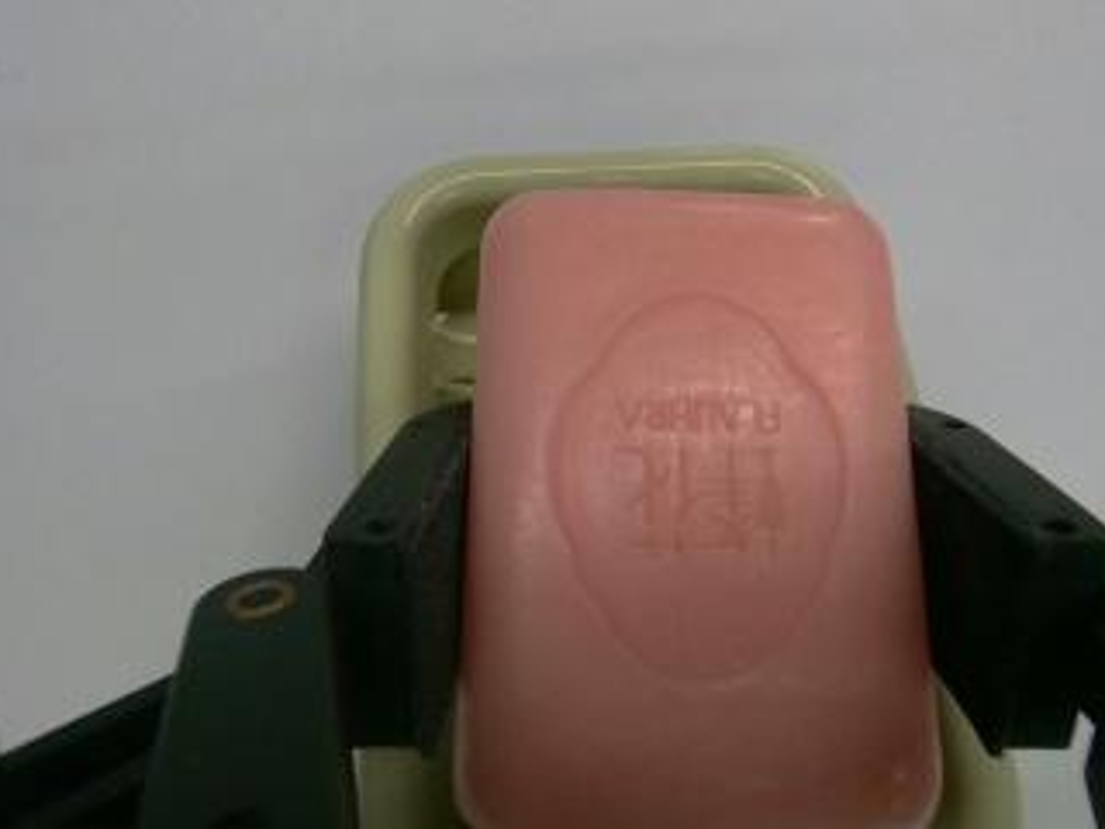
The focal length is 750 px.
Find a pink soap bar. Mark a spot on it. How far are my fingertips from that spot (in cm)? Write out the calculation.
Where the fingertips would meet: pixel (665, 464), depth ≈ 11.4 cm
Pink soap bar: pixel (695, 668), depth ≈ 7.5 cm
Ahead = object depth - fingertip depth = 7.5 - 11.4 = -3.9 cm
Right of the fingertips ≈ 0.0 cm
Down from the fingertips ≈ 1.8 cm
Straight-line distance = √(ahead² + right² + down²) = √((-3.9)² + 0.0² + 1.8²) = 4.3 cm
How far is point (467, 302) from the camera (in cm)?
14.0
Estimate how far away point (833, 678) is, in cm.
7.6
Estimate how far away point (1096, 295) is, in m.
0.165
